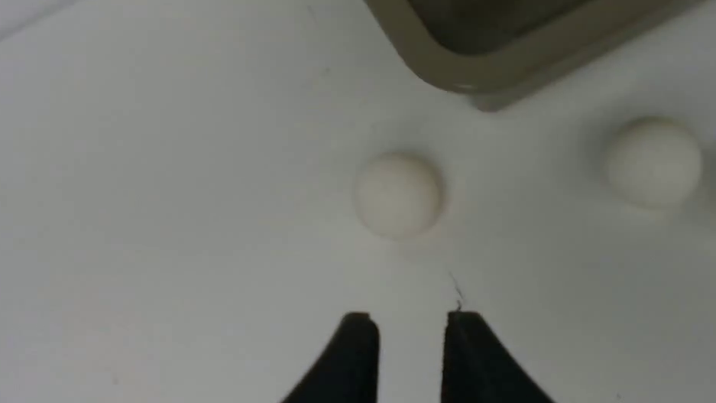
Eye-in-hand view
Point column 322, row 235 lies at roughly 0.34m from the camera.
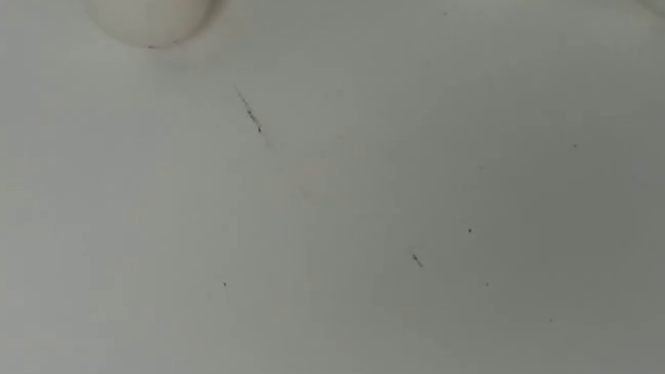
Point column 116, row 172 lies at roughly 0.30m from the camera.
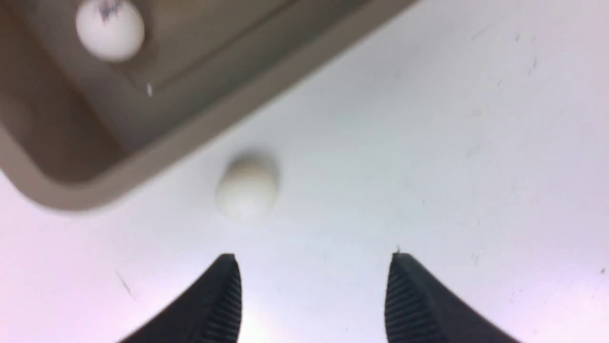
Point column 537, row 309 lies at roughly 0.32m from the camera.
